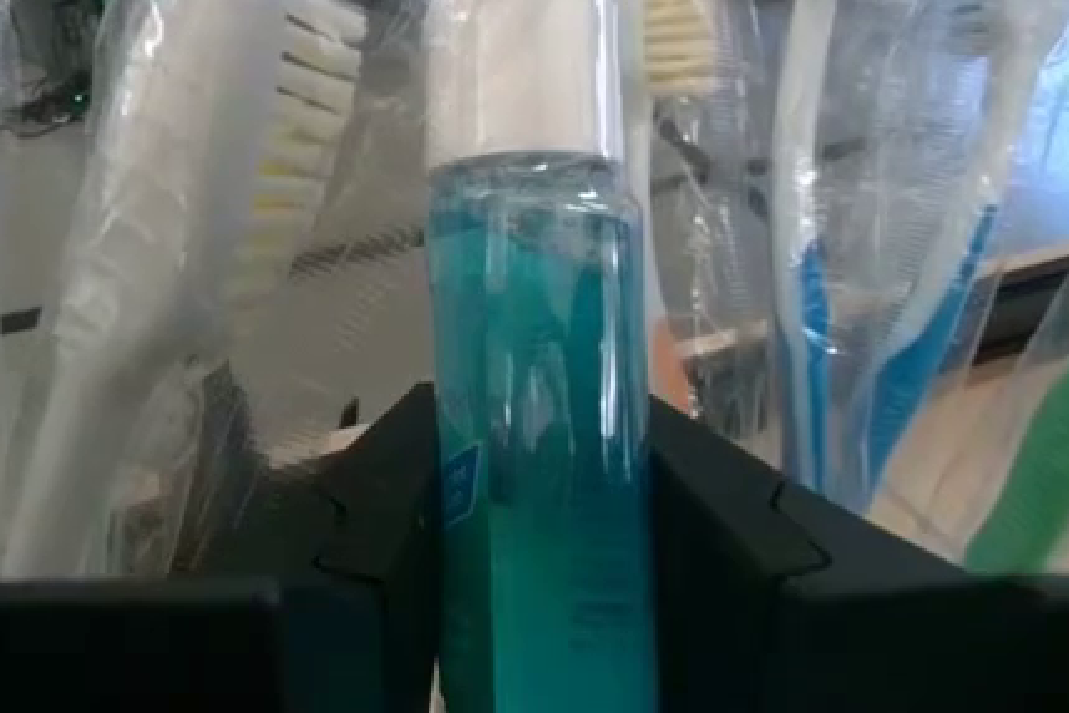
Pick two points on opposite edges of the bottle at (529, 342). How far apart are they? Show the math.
Real size ≈ 2.2 cm
Opposite edges: (435, 346), (644, 339)
Size in the image = sqrt((644 - 435)^2 + (346 - 339)^2) = 209 px
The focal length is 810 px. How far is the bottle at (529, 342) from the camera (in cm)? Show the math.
Depth = focal length * real size / size in the image = 810 * 2.2 / 209 = 8.5 cm
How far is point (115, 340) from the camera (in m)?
0.09
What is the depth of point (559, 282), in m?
0.08
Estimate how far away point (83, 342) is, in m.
0.09
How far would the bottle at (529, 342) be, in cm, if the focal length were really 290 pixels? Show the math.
Depth = focal length * real size / size in the image = 290 * 2.2 / 209 = 3.1 cm
